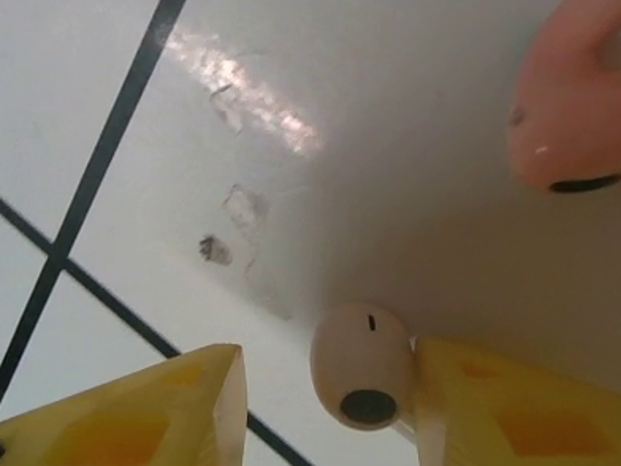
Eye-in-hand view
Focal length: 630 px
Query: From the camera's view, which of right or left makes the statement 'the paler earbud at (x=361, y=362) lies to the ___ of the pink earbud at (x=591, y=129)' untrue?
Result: right
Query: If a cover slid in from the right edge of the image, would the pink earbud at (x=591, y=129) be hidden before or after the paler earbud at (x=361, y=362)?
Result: before
